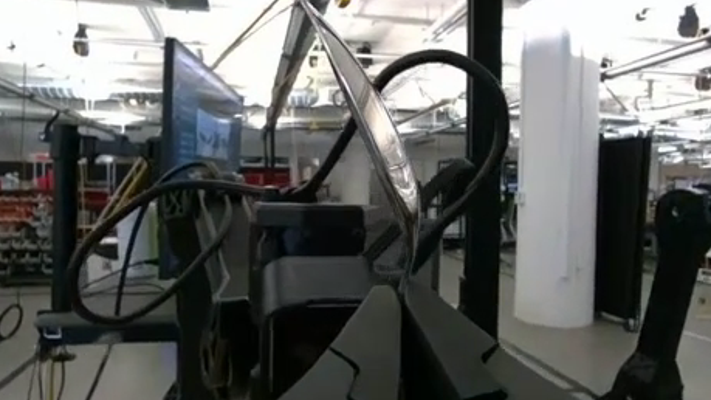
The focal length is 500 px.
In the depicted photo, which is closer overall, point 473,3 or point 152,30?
point 473,3

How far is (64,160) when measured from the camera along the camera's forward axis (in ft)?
3.42

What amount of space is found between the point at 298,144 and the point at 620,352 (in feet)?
10.94

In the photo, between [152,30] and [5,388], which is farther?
[152,30]

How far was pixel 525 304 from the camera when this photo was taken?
14.786 ft

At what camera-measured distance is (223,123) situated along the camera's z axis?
123.3cm

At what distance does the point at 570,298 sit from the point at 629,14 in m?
2.58

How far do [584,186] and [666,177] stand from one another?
68.61 inches

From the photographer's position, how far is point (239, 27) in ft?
15.44

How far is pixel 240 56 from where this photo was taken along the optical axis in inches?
192.89

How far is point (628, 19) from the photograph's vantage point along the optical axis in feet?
15.10

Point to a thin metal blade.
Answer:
[367,118]

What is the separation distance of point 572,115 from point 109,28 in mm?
4275

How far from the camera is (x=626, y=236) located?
14.137 feet

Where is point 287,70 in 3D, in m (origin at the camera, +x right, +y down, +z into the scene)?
(-0.633, -1.190, 4.660)

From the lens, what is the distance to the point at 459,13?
15.182ft

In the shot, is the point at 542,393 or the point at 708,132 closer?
the point at 542,393

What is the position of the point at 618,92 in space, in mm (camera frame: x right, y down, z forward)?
(2737, -1118, 5271)
